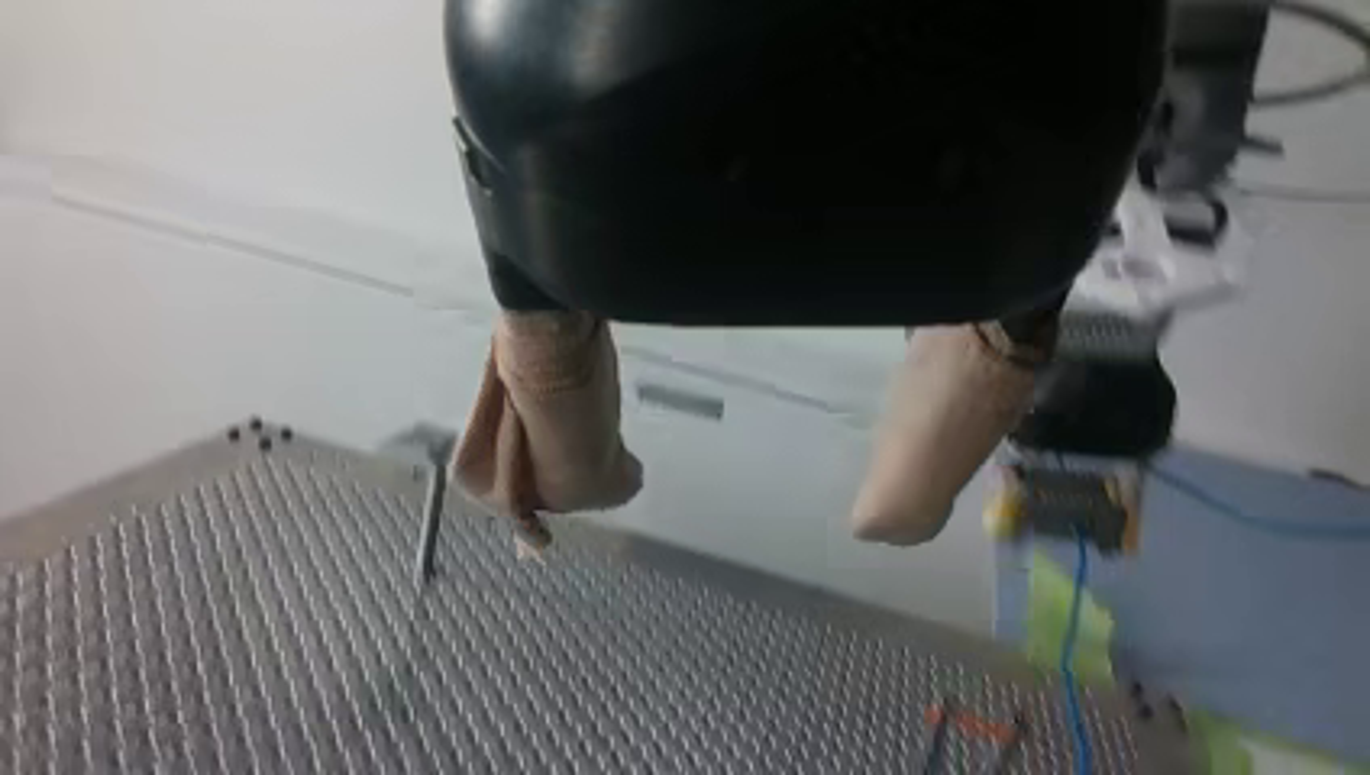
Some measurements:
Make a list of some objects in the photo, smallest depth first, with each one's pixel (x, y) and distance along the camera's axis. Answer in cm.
- perforated metal plate: [227, 608]; 61.3 cm
- blue cable: [1264, 524]; 106.0 cm

